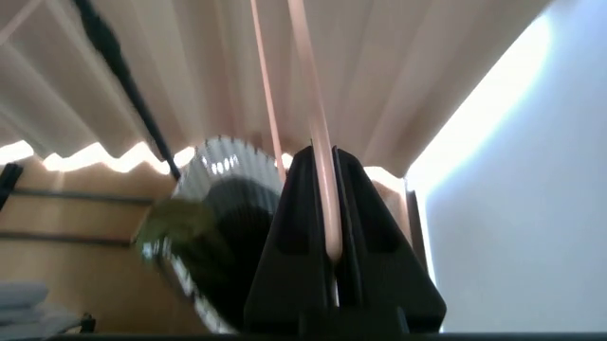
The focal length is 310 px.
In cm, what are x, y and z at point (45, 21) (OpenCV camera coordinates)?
(-56.1, -32.6, 66.5)

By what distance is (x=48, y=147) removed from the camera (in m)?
1.077

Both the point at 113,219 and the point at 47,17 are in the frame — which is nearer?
the point at 47,17

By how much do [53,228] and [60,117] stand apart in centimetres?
36.5

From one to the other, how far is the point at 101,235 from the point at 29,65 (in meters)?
0.537

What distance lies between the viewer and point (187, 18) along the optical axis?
701 mm

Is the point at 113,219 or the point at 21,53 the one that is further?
the point at 113,219

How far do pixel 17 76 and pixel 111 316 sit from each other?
71.7 centimetres

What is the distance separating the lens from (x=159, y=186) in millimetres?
1090

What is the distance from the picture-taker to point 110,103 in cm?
93.8

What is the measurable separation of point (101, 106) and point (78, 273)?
52.8cm

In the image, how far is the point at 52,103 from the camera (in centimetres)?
90.9

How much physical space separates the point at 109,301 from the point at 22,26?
2.511ft

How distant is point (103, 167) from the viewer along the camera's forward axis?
109.3cm

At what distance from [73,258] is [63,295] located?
0.361ft

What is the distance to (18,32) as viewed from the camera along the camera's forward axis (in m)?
0.681

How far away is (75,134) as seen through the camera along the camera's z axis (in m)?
1.052

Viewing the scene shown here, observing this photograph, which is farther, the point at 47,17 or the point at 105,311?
the point at 105,311

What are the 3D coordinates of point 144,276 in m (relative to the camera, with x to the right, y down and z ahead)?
(-0.505, 0.339, 0.976)

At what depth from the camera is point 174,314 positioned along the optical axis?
935 mm

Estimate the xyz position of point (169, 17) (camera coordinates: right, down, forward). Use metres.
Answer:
(-0.302, -0.347, 0.693)
